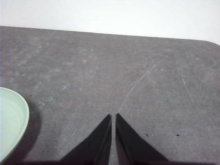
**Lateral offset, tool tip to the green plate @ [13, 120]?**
16.5 cm left

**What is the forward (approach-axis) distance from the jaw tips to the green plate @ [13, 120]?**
11.3 cm

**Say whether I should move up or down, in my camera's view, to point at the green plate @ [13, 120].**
down

